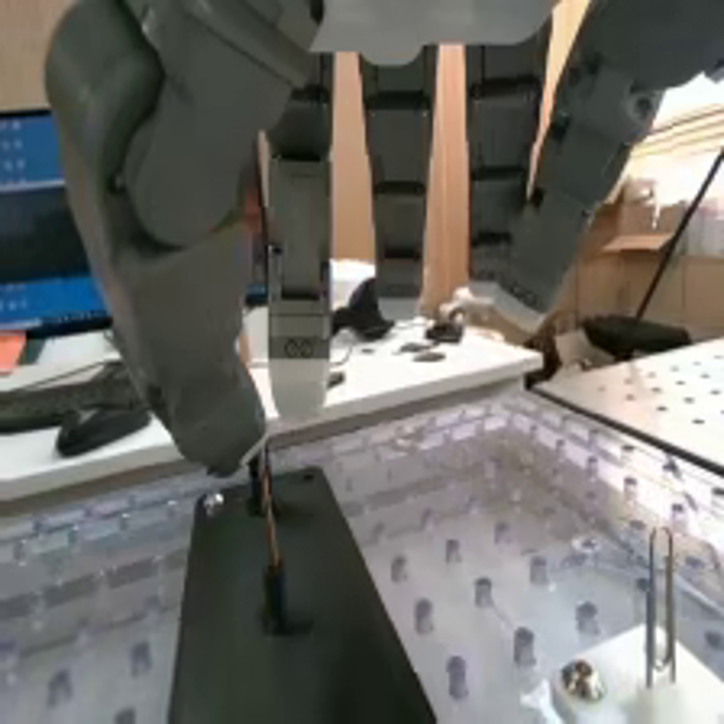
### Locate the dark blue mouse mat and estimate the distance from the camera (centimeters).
Dark blue mouse mat not found.

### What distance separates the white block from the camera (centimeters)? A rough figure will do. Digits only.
11

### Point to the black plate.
(331, 622)

